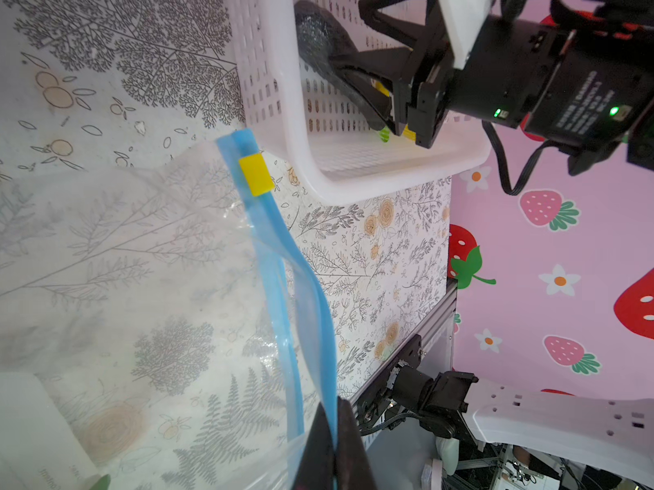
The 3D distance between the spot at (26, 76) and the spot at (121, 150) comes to 5 cm.
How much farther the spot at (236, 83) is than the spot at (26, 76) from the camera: 8 cm.
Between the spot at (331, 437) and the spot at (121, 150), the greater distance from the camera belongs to the spot at (121, 150).
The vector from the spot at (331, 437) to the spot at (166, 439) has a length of 22 cm.
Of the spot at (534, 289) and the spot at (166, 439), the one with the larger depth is the spot at (534, 289).
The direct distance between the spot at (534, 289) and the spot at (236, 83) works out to 65 cm.
